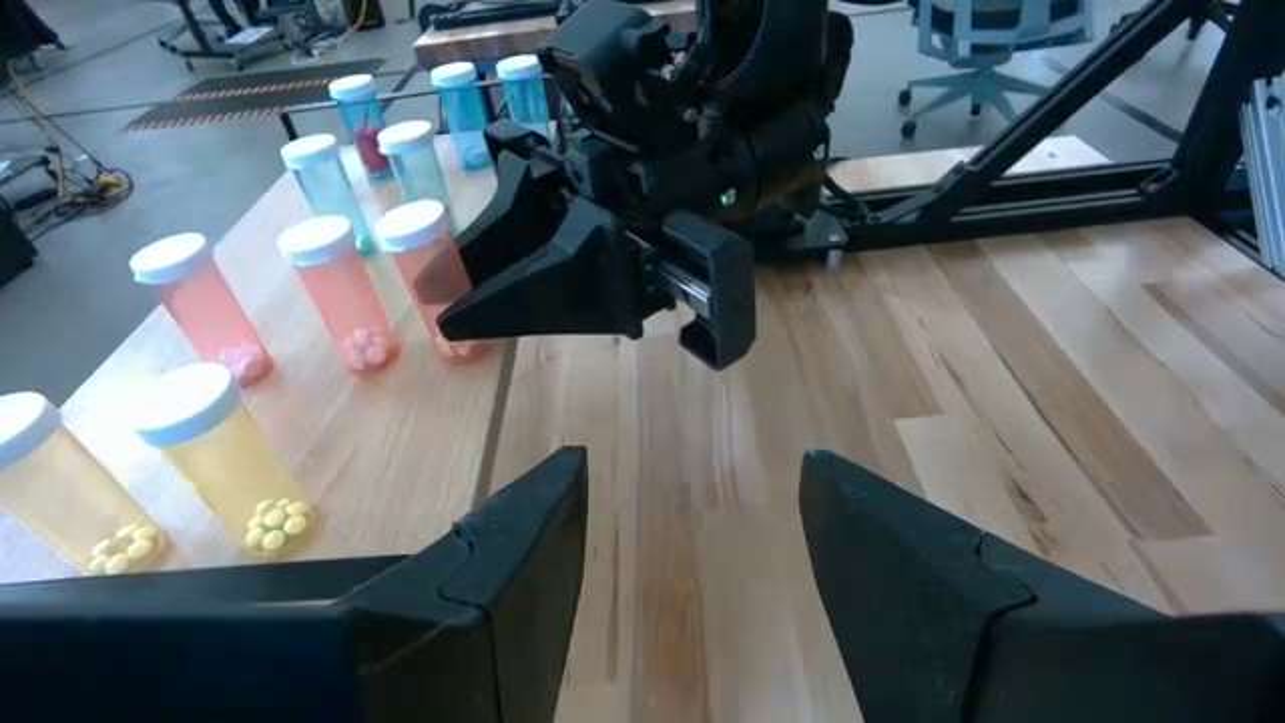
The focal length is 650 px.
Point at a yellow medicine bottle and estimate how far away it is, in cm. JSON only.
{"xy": [193, 422], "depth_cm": 16.9}
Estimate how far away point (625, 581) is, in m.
0.347
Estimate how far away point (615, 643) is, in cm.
32.1
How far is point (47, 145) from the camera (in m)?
3.424
